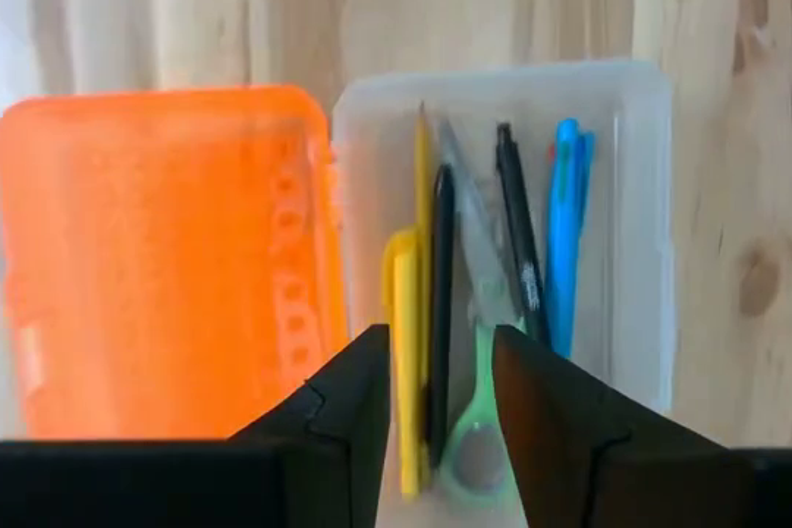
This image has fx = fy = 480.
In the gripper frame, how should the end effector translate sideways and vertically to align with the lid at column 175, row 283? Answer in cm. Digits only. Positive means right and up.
[-12.4, -3.2]

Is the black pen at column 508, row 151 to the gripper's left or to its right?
right

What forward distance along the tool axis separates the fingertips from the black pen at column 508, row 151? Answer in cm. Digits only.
12.0

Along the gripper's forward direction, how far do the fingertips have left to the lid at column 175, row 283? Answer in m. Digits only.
0.120

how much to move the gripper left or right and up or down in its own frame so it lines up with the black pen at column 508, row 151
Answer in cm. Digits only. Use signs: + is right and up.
[3.5, 3.2]

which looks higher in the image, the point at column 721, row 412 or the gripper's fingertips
the gripper's fingertips

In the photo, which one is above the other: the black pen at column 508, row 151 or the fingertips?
the black pen at column 508, row 151

